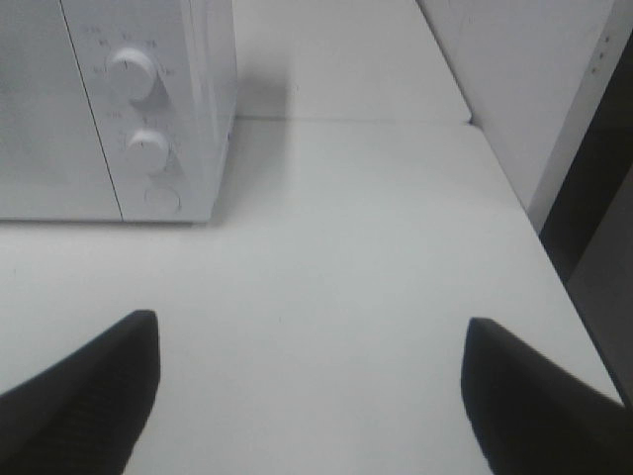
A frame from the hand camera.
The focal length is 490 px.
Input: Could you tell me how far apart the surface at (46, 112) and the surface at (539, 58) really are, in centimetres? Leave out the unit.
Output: 51.7
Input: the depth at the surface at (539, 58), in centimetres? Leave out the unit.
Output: 56.9
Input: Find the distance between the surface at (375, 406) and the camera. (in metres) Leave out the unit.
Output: 0.395
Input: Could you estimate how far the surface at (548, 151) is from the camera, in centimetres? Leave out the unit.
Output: 55.0
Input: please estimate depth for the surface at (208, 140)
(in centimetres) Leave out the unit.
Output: 50.3
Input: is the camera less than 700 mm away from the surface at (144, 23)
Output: Yes
